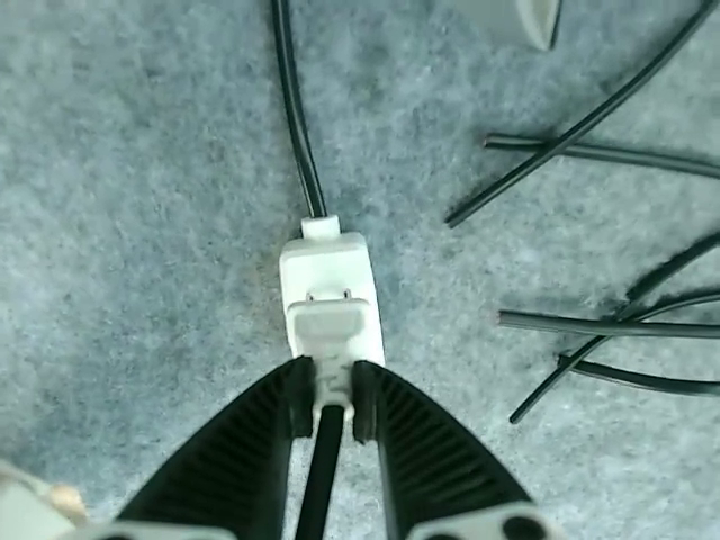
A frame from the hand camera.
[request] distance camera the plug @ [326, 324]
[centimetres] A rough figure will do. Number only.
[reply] 14
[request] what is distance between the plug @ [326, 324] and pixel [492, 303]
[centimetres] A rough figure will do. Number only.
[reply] 7
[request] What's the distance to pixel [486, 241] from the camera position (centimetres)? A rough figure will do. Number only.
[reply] 17
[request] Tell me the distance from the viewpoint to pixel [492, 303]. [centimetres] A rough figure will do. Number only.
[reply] 18
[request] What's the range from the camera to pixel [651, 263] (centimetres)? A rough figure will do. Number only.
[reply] 18
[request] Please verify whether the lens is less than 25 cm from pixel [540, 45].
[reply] yes
